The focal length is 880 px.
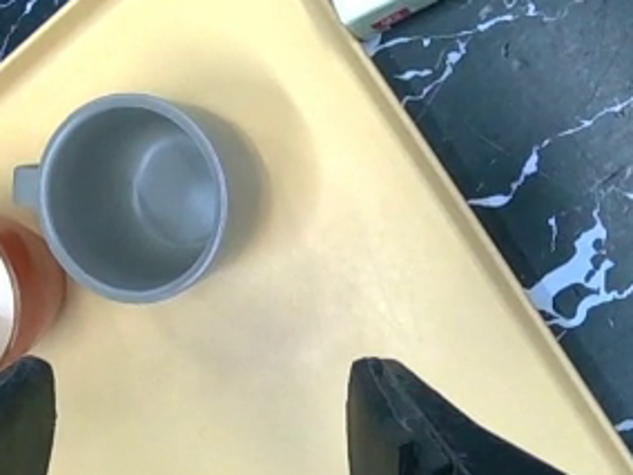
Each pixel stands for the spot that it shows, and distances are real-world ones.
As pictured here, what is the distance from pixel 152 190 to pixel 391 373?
0.202m

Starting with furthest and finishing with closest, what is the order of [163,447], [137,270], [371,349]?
[163,447], [371,349], [137,270]

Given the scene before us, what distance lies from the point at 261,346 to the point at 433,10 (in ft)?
0.434

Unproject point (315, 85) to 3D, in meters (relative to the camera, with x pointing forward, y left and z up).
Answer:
(0.307, 0.001, 0.052)

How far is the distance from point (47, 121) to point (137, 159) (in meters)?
0.048

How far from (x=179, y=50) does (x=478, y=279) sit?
0.134 meters

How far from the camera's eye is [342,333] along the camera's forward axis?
0.315 m

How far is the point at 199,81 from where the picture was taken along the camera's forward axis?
12.51 inches

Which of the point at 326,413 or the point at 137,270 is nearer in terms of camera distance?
the point at 137,270

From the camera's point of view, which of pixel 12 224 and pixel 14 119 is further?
pixel 14 119

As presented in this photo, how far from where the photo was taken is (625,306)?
29.3 cm

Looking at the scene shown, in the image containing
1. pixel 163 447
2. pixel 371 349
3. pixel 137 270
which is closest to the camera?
pixel 137 270

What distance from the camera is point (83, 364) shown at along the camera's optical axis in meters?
0.343

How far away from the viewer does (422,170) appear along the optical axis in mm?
301

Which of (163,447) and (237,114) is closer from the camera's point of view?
(237,114)

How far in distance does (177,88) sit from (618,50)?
5.89 inches

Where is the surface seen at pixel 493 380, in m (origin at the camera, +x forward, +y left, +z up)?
(0.303, -0.060, -0.049)

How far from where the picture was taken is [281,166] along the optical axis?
0.313 m

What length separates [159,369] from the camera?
13.16 inches

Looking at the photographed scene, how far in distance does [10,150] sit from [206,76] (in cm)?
8.8

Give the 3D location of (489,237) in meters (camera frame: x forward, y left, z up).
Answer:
(0.287, -0.055, 0.000)

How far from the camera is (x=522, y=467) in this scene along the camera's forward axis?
0.312ft

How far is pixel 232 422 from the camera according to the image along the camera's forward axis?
329 millimetres
